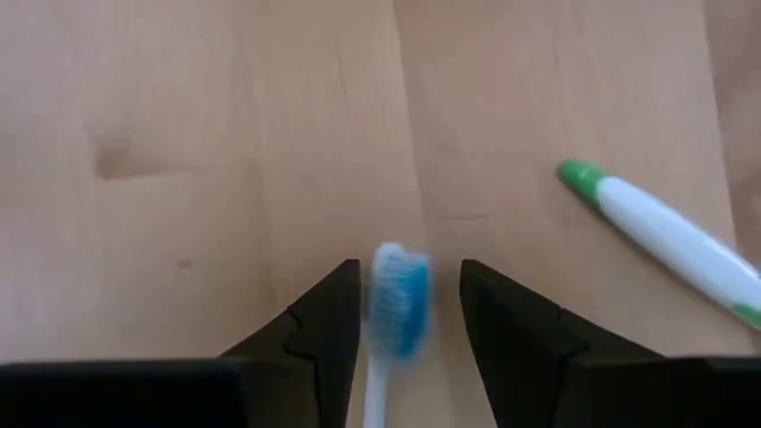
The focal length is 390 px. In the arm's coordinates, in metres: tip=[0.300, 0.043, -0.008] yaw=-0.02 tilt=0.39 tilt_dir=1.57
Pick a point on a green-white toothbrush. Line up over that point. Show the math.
Green-white toothbrush: at (666, 241)
Going straight down, the gripper lands at: (415, 275)
Error right in the image ≈ 0.073 m
Error up in the image ≈ 0.009 m
Image right, in the arm's axes = (cos(yaw), sin(yaw)) = (cos(-0.02), sin(-0.02)) = (1.000, -0.020)
Image up, in the arm's axes = (-sin(yaw), cos(yaw)) = (0.020, 1.000)
Move = error right × image right + error up × image up = 0.073 × (1.000, -0.020) + 0.009 × (0.020, 1.000) = (0.073, 0.008) m
Goal = tip + move = (0.300, 0.043) + (0.073, 0.008) = (0.373, 0.051) m
Length of the move = √(0.073² + 0.008²) = 0.073 m
Already lined up (within 0.02 m)? 0.073 ≥ 0.02, so no
